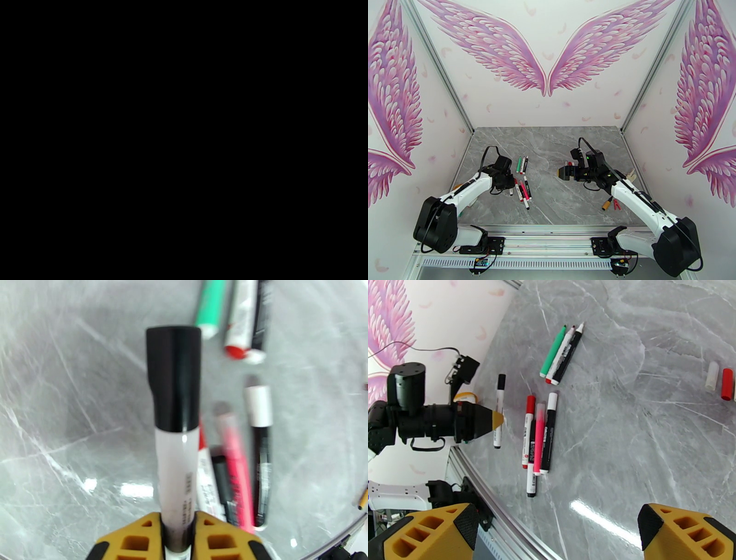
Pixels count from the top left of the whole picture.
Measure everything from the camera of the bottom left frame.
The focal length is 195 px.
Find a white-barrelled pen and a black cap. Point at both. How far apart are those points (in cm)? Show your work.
White-barrelled pen: pixel (177, 478), depth: about 6.2 cm
Black cap: pixel (174, 377), depth: about 5.0 cm
Difference across the image: about 3.0 cm
Depth difference = 6.2 - 5.0 = 1.2 cm
Total distance = sqrt(difference across the image^2 + depth difference^2) = sqrt(3.0^2 + 1.2^2) = 3.2 cm
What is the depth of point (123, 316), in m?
0.118
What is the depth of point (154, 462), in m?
0.143
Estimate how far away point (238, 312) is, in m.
0.121
